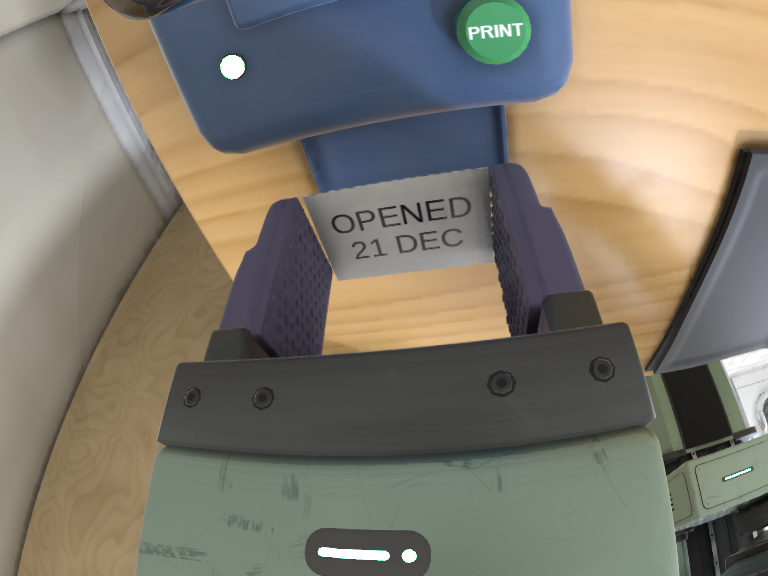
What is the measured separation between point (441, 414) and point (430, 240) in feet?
0.274

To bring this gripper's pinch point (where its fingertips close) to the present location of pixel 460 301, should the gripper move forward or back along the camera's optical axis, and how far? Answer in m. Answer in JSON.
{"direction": "forward", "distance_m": 0.142}

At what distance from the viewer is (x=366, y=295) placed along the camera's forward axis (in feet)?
0.890

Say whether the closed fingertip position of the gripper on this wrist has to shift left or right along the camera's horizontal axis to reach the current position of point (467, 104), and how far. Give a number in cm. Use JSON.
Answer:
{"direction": "right", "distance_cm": 1.8}

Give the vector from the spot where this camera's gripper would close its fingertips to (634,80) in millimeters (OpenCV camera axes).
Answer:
(118, -81, 17)

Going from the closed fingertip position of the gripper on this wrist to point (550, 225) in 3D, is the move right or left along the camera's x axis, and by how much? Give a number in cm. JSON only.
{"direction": "right", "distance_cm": 3.4}

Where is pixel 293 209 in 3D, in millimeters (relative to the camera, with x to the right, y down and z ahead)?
(-28, -24, 117)

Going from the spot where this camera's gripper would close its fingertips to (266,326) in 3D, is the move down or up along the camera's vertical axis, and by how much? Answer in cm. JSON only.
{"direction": "down", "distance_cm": 3.1}

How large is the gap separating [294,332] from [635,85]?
19.3cm

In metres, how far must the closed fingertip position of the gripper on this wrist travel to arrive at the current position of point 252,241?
0.142

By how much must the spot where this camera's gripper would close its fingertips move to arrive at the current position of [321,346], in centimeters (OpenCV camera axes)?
(-2.7, 4.1, -0.2)

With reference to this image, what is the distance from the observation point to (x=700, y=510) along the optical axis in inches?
13.14

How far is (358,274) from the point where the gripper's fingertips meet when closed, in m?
0.030

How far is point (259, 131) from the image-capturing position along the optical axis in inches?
4.27

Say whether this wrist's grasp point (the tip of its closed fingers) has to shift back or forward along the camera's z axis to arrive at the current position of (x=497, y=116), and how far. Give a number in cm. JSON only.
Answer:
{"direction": "forward", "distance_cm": 3.9}

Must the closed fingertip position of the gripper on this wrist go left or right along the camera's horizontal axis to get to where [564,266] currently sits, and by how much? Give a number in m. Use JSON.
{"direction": "right", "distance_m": 0.034}

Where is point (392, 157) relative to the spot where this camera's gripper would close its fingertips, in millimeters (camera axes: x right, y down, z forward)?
(-2, -44, 60)

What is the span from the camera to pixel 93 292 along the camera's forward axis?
0.697 metres

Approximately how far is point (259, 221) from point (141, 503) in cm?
46.6

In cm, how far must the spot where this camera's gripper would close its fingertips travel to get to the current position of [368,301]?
15.1
